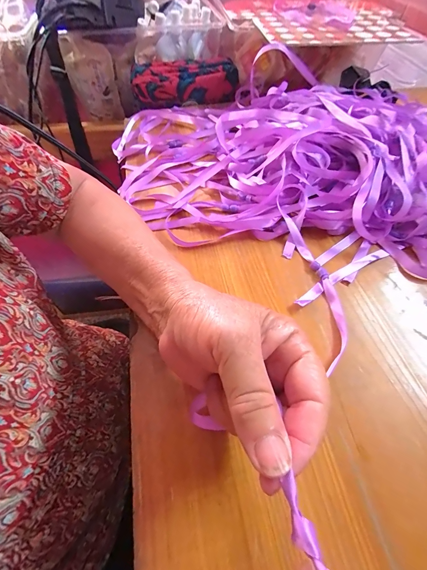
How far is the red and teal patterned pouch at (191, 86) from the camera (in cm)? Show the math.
Edges: (130, 85), (238, 81)
True size ≈ 18.2 cm
Size in the image = √((238 - 130)² + (85 - 81)²) = 108 px
Focal length ≈ 270 px
Depth = focal length × true size / size in the image = 270 × 18.2 / 108 = 45.5 cm
